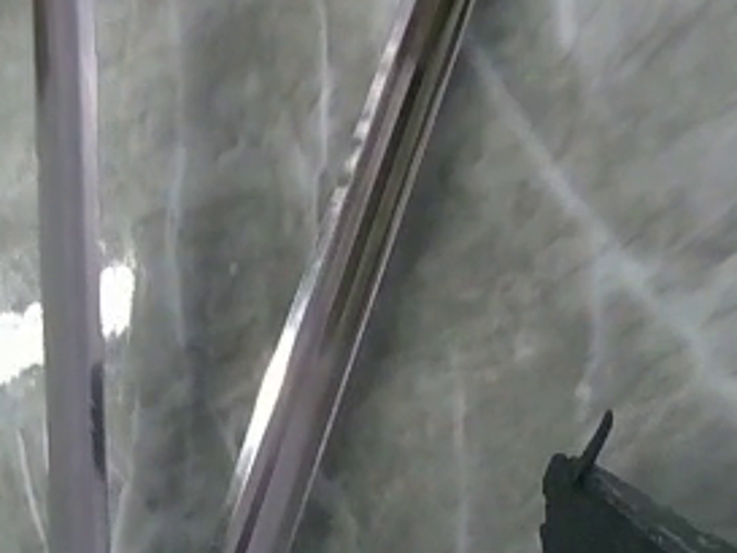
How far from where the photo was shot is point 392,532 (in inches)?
8.03

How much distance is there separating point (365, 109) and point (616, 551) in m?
0.120

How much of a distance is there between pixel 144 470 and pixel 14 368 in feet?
0.110

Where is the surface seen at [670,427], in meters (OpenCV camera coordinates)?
(0.058, 0.030, 0.209)

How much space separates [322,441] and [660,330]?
69mm

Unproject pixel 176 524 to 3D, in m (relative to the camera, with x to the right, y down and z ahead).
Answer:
(-0.038, 0.049, 0.203)

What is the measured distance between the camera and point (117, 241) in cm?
21.1

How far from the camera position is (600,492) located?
0.127 metres

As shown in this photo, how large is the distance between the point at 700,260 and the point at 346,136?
0.074m

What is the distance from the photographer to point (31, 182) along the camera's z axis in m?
0.212

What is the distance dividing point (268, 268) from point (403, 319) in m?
0.029

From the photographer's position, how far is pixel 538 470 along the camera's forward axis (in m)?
0.207

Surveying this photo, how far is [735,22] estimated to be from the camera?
0.221m

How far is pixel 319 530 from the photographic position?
0.668ft

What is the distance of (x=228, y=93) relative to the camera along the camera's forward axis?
21.6 centimetres

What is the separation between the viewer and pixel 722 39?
0.722 ft

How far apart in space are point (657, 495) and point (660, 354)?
0.027 m

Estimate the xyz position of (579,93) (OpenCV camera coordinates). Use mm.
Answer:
(41, -36, 218)
